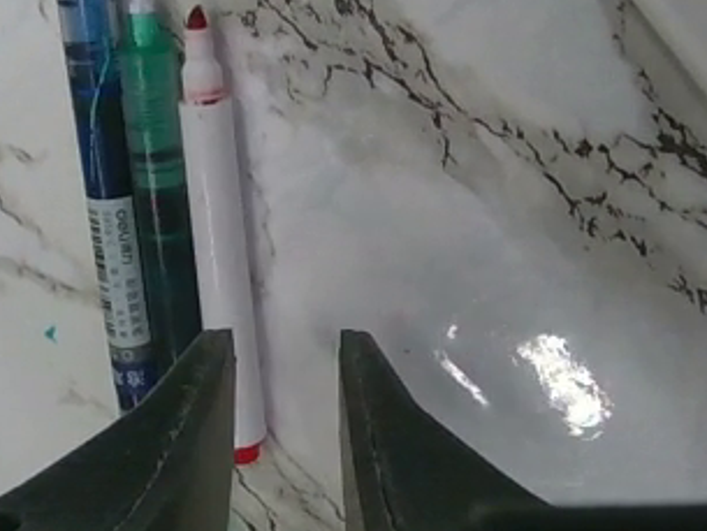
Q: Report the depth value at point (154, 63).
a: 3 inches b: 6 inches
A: b
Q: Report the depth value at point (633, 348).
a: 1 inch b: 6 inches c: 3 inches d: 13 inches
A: b
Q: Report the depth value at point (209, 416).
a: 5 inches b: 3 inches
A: a
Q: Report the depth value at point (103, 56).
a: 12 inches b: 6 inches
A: b
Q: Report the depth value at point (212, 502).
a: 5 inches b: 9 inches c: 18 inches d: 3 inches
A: a
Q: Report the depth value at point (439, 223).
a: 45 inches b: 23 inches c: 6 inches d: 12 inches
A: c
